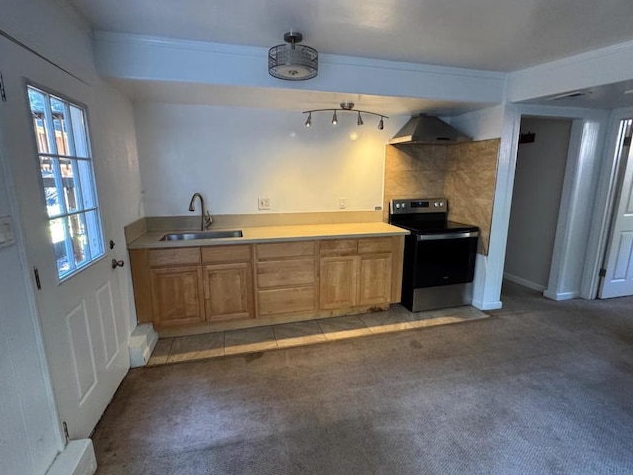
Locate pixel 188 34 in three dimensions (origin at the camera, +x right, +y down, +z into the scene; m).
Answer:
(-0.82, -1.31, 2.05)

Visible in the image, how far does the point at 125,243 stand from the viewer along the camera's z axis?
7.84 ft

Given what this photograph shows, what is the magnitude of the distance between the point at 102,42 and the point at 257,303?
2169 millimetres

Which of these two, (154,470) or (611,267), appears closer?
(154,470)

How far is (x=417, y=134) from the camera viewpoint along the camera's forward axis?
3.09m

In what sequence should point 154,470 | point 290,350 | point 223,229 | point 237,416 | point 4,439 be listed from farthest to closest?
1. point 223,229
2. point 290,350
3. point 237,416
4. point 154,470
5. point 4,439

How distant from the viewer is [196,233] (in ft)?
9.88

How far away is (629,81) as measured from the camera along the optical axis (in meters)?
2.16

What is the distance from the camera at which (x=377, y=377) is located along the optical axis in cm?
223

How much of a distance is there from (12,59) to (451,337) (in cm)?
323

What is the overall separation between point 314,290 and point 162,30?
2.25 meters

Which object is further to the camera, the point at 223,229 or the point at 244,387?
the point at 223,229

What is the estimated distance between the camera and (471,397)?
2.04 meters

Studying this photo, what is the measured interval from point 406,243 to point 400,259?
18 cm

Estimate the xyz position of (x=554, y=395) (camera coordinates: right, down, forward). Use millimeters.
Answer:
(1530, 1015, 2061)

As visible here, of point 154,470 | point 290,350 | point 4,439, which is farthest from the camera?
point 290,350

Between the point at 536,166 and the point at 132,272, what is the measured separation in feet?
14.6

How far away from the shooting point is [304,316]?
3.07m

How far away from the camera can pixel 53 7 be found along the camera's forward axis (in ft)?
5.14

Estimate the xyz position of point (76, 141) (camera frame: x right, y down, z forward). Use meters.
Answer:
(-1.32, -0.53, 1.76)

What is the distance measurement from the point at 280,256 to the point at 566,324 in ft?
9.12

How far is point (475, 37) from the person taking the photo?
2.09 metres

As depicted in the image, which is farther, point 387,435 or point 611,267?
point 611,267
